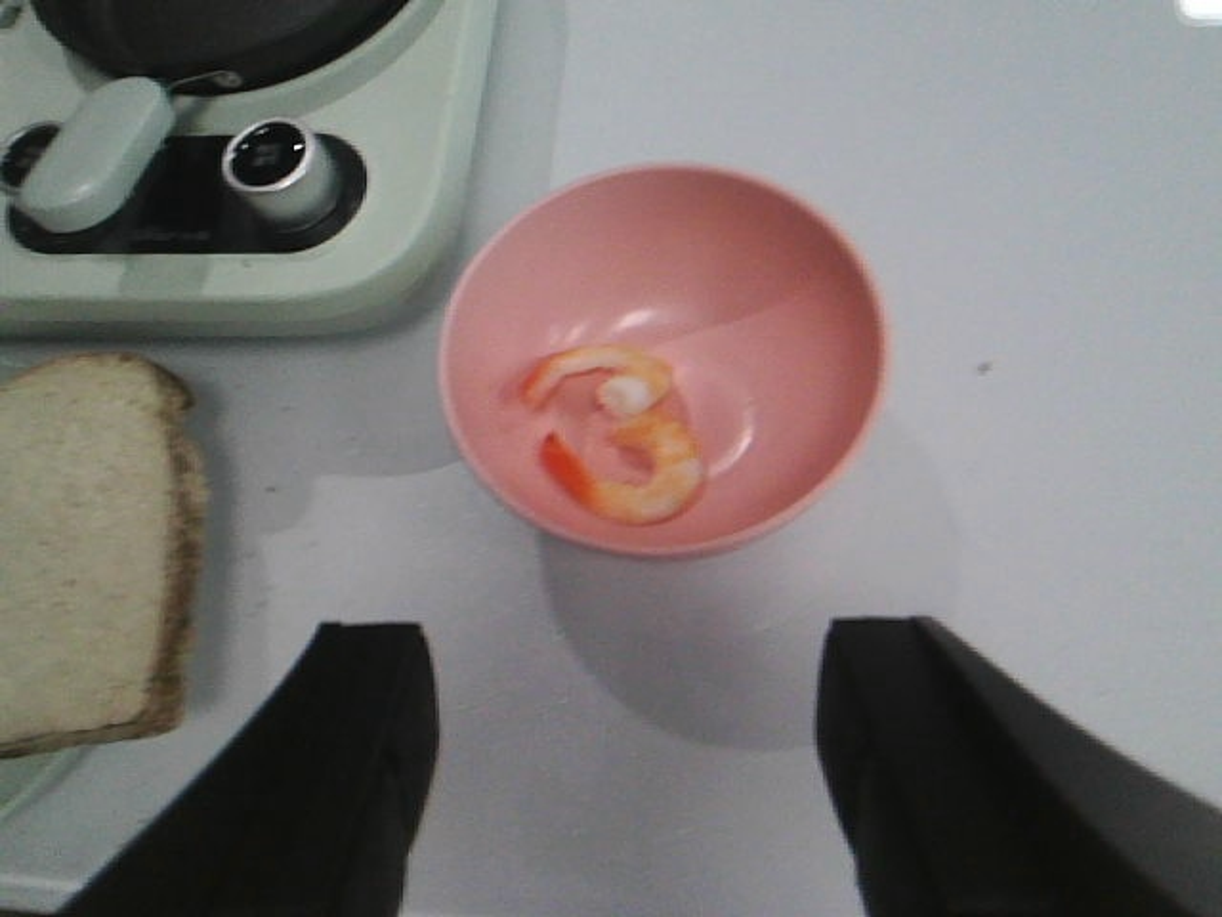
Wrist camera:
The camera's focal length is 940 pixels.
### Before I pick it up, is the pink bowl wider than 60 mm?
Yes.

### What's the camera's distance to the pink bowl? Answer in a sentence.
It's 310 mm away.

